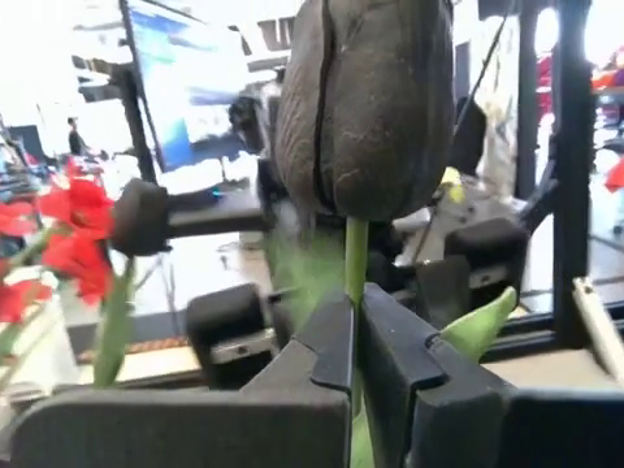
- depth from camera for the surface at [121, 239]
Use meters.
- 0.226 meters.
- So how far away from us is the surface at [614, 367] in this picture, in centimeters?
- 50.5 centimeters.
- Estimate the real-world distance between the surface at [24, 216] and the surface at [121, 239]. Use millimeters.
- 55 millimeters.
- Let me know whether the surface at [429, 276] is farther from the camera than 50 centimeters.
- No.
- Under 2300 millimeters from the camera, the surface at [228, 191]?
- Yes.
